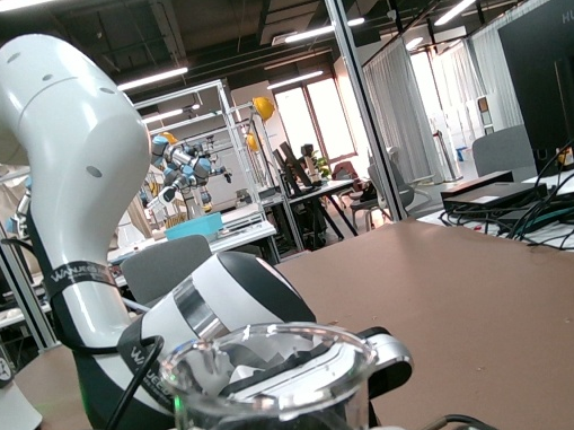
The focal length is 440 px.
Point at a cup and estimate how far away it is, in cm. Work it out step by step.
Location: (270, 396)
Opposite edges: (175, 417), (368, 417)
Size in pixels = 368 − 175 = 193 px
Real size ≈ 4.9 cm
Depth = focal length × real size / size in pixels = 440 × 4.9 / 193 = 11.2 cm
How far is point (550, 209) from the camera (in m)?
0.948
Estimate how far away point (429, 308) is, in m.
0.709
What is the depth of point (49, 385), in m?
0.928
